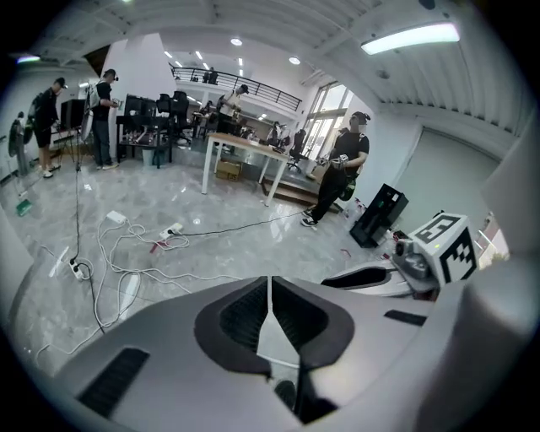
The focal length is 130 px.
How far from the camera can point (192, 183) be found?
1.70 meters

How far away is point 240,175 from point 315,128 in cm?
445.2

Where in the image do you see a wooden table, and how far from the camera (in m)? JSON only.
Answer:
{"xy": [245, 147], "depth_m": 1.342}

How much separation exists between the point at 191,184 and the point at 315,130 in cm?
533.7

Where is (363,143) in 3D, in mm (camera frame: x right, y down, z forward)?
(1179, -903, 1279)

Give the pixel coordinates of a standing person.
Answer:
(342,177)

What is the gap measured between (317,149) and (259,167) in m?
3.37

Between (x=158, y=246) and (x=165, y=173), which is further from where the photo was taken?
(x=165, y=173)

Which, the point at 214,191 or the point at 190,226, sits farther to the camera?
the point at 214,191

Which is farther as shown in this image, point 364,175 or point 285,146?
point 285,146

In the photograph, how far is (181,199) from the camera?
1320 millimetres

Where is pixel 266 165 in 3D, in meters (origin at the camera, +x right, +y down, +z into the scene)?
(-0.069, -0.966, 2.396)

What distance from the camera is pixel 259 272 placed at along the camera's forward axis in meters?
0.95

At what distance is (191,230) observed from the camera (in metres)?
1.03

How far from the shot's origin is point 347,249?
1.67 metres

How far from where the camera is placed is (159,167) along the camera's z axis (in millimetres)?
1695

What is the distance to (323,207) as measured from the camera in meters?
1.79

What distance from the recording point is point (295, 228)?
166.3 cm

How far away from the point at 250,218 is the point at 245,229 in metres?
0.20
